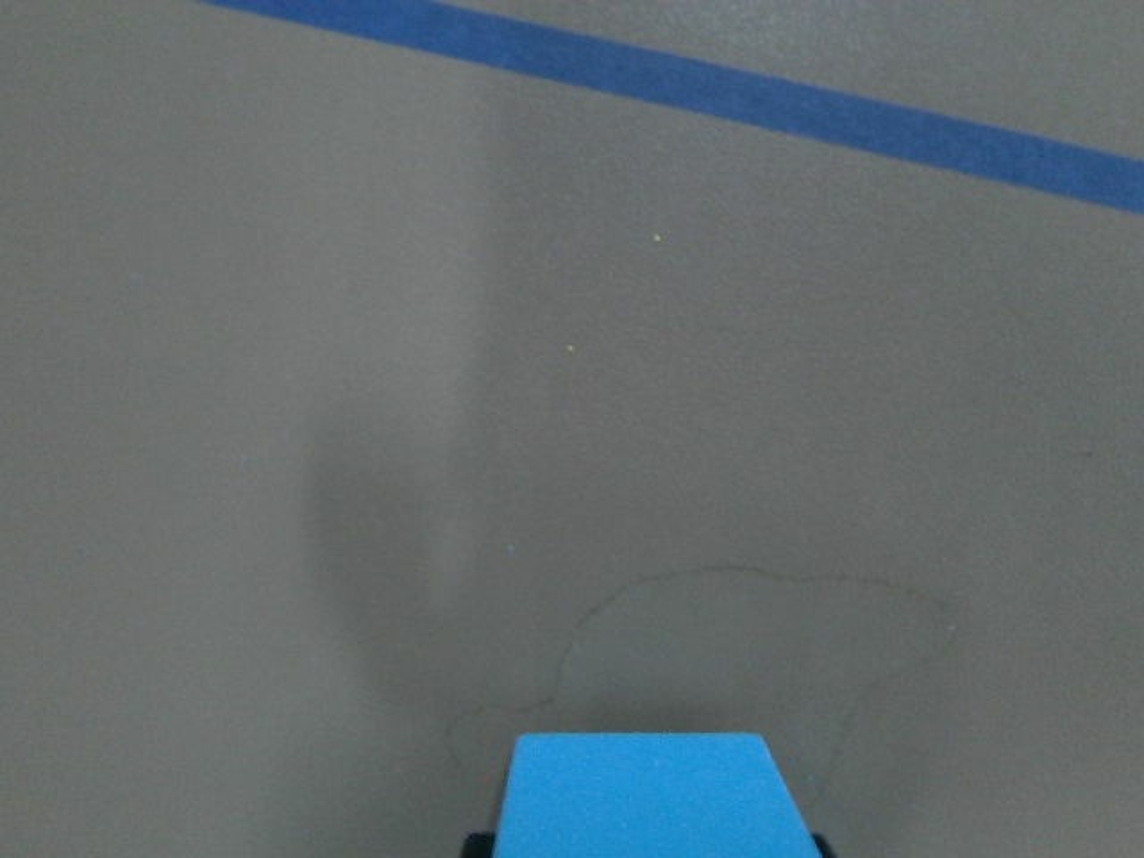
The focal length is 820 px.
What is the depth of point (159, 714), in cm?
17.5
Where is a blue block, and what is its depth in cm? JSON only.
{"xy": [590, 794], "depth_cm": 14.0}
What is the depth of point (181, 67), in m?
0.164
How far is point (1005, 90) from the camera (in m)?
0.159
